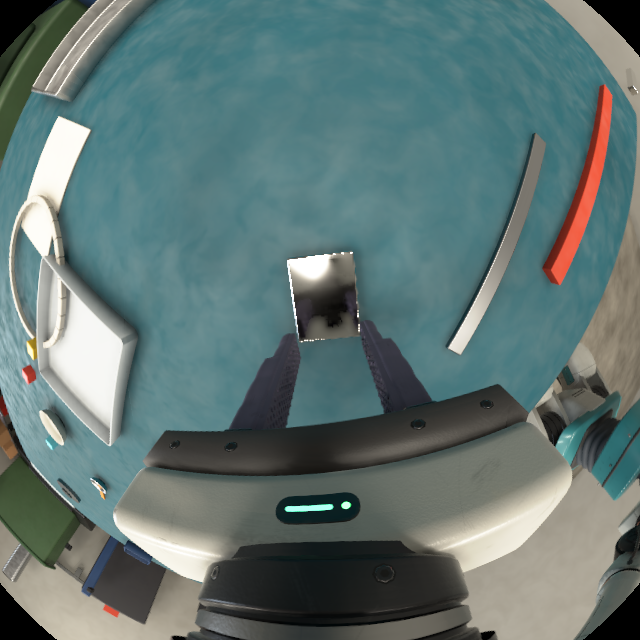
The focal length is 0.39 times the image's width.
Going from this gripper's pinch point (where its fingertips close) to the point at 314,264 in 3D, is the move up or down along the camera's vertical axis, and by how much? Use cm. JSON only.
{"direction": "up", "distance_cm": 6.6}

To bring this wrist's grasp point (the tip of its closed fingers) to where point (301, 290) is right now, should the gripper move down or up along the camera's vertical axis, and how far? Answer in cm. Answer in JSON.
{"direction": "up", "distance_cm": 4.4}

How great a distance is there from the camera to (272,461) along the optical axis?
6.2 centimetres

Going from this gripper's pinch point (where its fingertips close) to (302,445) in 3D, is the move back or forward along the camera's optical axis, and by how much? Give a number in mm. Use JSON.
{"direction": "back", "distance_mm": 140}

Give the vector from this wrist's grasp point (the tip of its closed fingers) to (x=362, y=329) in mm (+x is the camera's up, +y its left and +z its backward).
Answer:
(10, -24, 23)

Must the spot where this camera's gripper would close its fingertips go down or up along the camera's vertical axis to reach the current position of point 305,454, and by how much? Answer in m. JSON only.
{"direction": "down", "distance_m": 0.021}

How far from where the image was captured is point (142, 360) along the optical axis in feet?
0.866

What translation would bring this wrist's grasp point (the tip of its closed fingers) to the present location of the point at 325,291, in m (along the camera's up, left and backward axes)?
(0.043, 0.003, -0.015)

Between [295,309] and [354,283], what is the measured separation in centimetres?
5.8

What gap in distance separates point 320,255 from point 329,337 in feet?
0.249

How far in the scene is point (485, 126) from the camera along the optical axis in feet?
0.565

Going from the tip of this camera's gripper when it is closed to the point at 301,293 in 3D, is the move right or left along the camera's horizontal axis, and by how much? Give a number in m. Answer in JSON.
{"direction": "left", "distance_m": 0.024}

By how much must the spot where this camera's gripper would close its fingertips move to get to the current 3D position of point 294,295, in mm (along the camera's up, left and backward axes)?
(39, 31, -17)

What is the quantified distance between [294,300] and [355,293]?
55 mm

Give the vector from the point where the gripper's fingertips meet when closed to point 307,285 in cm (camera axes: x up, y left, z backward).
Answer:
(4.8, 1.9, -1.4)

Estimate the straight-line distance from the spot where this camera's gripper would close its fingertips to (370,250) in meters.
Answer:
0.091

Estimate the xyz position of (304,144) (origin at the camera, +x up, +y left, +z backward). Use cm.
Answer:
(16.3, 1.4, -19.3)

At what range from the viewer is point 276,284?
0.233m

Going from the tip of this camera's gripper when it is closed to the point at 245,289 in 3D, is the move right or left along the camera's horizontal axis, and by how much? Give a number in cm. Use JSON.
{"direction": "left", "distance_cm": 8.0}

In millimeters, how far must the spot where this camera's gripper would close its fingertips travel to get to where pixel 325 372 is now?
63
